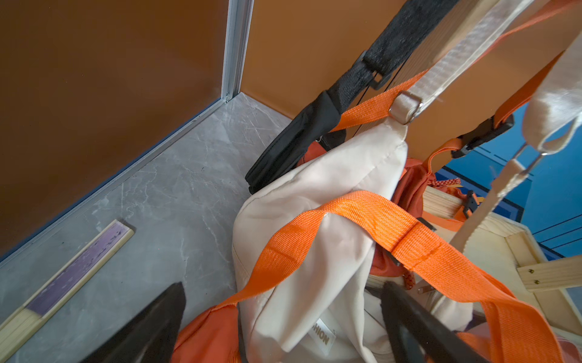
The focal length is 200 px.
Operator: Would telling the robot to swing its gripper rightward in the camera frame send it away from it or toward it, with respect to the orange strap at x=370, y=111?
Robot: toward it
Operator: If the black strap at x=419, y=15 gets towed away from the middle of the image, which side goes last, right or left?
Robot: left
Operator: Suppose the image is mirrored across its horizontal midline. Is the white strap at x=413, y=101 then left or right of centre?
Robot: right
Operator: If a depth cutoff kept only the closer of the orange strap at x=370, y=111 and the black strap at x=419, y=15, would the orange strap at x=370, y=111 be kept?
Robot: no
